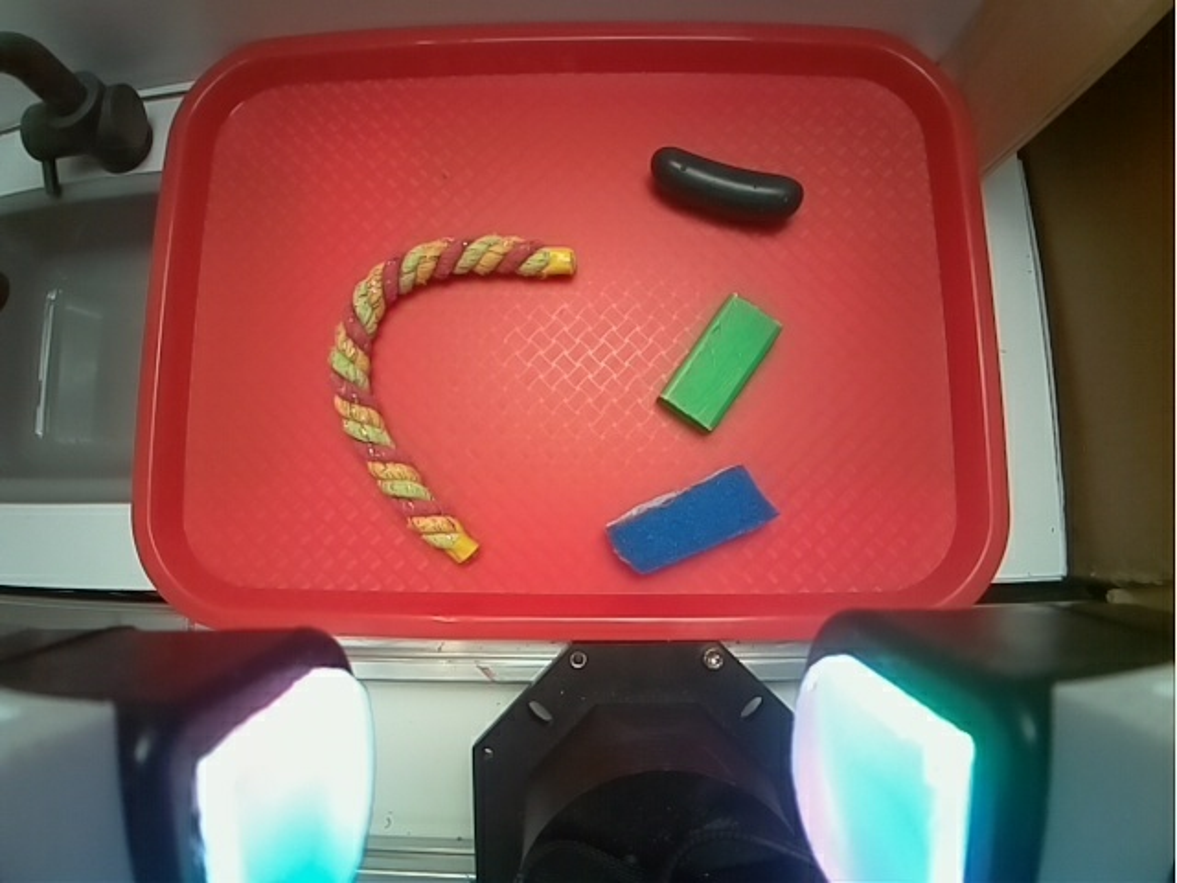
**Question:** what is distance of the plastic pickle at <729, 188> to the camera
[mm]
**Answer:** That's 287 mm.

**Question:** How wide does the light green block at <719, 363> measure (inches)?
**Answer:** 1.2 in wide.

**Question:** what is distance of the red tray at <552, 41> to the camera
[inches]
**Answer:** 11.8 in, roughly.

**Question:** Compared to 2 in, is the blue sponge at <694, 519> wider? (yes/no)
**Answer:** no

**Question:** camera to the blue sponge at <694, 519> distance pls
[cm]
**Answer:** Roughly 27.3 cm from the viewpoint.

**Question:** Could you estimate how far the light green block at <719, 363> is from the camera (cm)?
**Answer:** Close to 28.0 cm.

